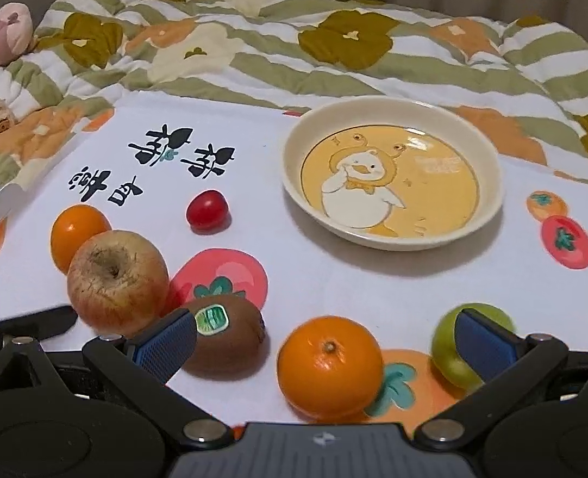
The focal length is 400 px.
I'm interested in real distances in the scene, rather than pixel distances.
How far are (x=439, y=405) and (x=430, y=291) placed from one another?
0.287 ft

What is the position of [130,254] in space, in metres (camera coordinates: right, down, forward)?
(-0.107, 0.011, 0.249)

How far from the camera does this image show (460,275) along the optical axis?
290 millimetres

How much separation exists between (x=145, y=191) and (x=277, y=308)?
18.3 cm

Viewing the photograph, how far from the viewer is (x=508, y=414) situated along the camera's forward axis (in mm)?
60

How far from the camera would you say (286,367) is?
8.54 inches

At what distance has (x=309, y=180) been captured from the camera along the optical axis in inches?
13.97

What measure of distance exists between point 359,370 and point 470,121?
2.126 ft

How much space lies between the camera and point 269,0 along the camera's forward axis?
1.126 m

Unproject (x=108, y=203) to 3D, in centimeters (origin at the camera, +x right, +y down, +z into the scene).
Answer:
(-17.9, -3.2, 36.1)

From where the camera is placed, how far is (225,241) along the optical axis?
0.324 m

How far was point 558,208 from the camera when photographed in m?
0.327

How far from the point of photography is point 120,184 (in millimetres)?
378

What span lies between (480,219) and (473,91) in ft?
1.941

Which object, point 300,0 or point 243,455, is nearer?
point 243,455

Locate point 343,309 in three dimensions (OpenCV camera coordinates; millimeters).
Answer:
(34, 49, 279)

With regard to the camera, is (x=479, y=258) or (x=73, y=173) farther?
(x=73, y=173)

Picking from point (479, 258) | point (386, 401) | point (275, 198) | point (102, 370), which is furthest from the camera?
point (275, 198)

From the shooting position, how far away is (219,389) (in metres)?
0.246

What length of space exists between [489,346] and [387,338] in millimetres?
163

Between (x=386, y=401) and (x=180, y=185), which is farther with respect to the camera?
(x=180, y=185)

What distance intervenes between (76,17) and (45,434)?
4.565 ft

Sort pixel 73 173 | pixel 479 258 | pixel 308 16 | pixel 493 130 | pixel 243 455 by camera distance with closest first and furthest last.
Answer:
pixel 243 455
pixel 479 258
pixel 73 173
pixel 493 130
pixel 308 16
